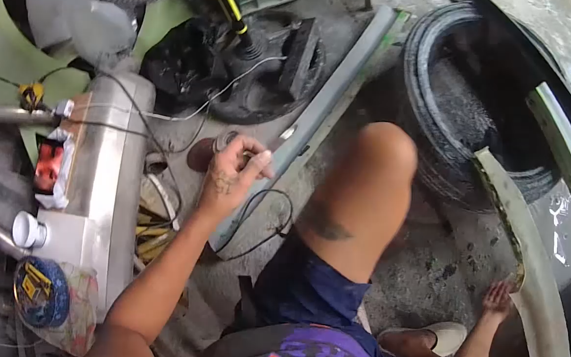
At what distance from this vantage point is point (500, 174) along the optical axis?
0.545 meters

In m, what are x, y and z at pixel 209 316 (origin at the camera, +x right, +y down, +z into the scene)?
(-0.221, 0.438, 0.848)

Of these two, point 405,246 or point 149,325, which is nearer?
point 149,325

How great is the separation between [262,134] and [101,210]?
0.537 metres

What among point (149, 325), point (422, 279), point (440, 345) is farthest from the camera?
point (422, 279)

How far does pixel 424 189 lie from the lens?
2.596 ft

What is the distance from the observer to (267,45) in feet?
3.112

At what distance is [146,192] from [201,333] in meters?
0.521

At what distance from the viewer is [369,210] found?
392 mm

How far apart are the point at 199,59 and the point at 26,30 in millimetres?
661

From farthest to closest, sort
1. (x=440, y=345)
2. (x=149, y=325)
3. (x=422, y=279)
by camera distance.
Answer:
(x=422, y=279) > (x=440, y=345) > (x=149, y=325)

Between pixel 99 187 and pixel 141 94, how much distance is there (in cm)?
31.8

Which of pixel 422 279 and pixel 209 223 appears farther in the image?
pixel 422 279

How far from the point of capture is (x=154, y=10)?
969mm

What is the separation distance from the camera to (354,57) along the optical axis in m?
0.873

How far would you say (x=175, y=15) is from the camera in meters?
1.014

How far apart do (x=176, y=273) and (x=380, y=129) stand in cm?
34.3

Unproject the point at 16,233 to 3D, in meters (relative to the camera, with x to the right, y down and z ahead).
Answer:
(-0.671, 0.178, 0.531)

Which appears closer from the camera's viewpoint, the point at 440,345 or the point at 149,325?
the point at 149,325

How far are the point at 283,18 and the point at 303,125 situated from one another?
18.78 inches

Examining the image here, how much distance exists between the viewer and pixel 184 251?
0.391 metres

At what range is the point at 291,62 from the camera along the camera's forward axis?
2.934 ft

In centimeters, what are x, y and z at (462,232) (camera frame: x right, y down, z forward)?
(51.1, 17.3, 75.2)
